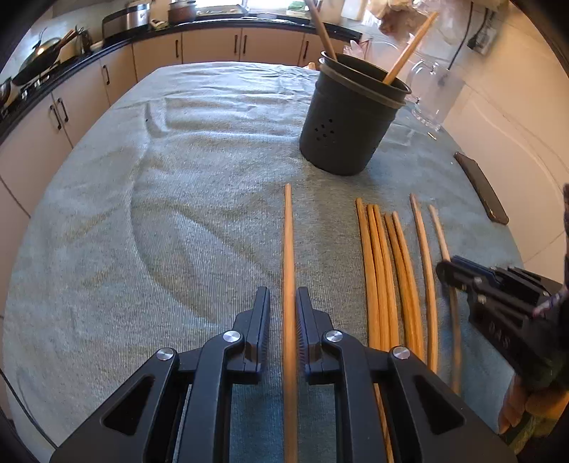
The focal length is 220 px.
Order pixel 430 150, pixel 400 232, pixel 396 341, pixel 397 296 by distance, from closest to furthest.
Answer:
pixel 396 341 → pixel 397 296 → pixel 400 232 → pixel 430 150

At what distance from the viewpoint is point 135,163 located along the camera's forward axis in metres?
0.17

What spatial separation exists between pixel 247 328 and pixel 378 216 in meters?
0.14

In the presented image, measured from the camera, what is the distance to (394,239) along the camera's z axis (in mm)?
166

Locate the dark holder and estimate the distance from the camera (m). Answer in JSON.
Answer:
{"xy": [349, 121], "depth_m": 0.149}

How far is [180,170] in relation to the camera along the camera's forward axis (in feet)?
0.56

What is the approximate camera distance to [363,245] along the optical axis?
0.519 feet

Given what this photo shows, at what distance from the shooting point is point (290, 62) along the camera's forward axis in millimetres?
1032

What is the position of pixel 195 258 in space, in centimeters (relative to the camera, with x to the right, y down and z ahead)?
(-5.7, 1.4, 13.3)

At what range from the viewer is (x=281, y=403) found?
9.6cm

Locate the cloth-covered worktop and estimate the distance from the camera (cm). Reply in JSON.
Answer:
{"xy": [178, 178], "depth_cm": 16.5}

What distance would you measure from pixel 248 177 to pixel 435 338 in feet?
0.65

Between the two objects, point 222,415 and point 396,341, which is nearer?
point 222,415

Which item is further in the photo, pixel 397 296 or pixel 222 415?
pixel 397 296

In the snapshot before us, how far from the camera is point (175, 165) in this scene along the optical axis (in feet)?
0.57

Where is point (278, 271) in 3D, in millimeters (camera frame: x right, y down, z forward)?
(-2, 22, 139)

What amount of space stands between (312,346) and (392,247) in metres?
0.12

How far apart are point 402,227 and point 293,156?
122mm

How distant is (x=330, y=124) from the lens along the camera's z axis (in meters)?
0.16

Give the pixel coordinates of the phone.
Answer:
(482, 187)
